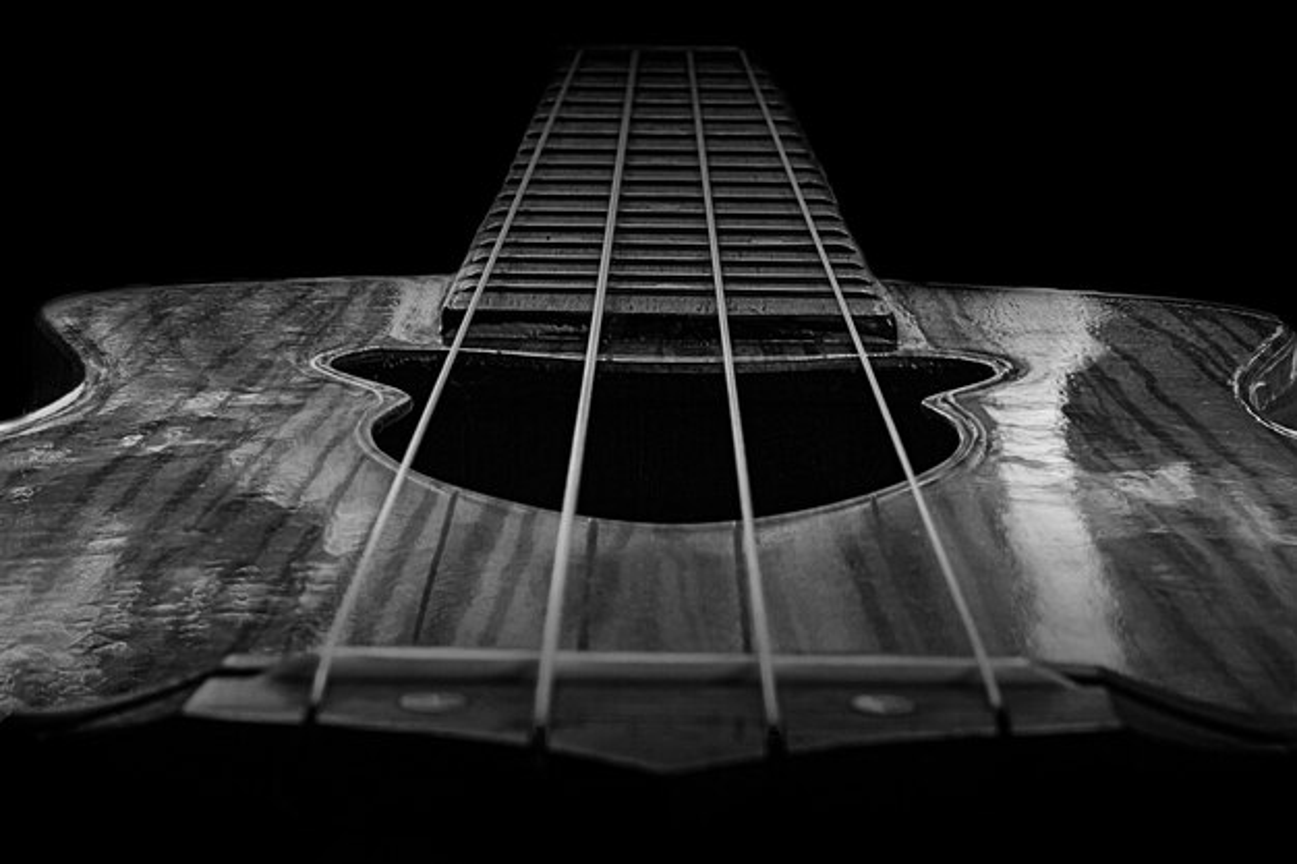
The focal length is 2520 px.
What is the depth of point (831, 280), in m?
0.316
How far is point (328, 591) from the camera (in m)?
0.222
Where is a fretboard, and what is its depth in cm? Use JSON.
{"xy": [664, 214], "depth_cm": 34.3}
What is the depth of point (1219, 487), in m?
0.248
